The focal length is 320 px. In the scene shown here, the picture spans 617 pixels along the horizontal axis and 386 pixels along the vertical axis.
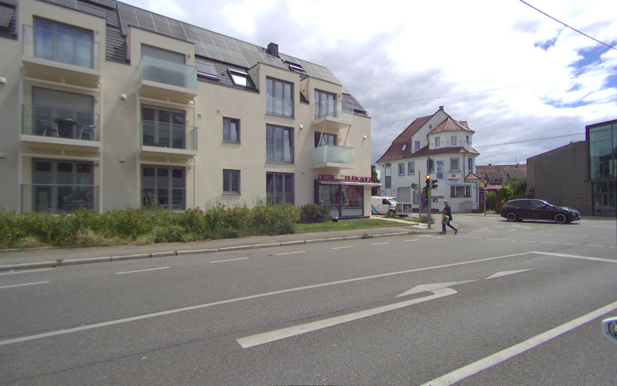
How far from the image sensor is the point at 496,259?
26.8 ft

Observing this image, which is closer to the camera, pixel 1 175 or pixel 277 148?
pixel 1 175

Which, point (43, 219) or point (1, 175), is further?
point (1, 175)

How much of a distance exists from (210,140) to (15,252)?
383 inches

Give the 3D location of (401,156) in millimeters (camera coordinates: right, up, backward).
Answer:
(13123, 5359, -45623)

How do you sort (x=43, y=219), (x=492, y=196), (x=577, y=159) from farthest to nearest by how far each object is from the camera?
(x=492, y=196) → (x=577, y=159) → (x=43, y=219)

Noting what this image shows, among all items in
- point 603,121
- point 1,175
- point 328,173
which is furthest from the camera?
point 603,121

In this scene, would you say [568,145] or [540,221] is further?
[568,145]

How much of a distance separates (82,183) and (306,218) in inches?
432

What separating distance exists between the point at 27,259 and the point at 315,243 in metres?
8.08

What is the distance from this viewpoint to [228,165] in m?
17.4

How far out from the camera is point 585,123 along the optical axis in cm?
3512

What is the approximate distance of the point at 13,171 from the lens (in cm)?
1218

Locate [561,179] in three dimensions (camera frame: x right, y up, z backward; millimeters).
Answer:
(30539, 1806, -38519)

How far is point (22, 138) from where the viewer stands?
11255 mm

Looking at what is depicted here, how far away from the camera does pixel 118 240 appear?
10289 mm

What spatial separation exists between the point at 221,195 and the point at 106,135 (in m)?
5.83

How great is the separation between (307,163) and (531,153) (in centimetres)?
4564

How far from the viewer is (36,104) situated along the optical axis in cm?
1149

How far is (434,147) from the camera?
138 ft

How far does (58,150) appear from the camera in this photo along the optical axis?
12988mm

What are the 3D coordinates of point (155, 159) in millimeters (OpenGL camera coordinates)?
(-7473, 1677, -15203)

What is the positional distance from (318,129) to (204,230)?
38.0ft
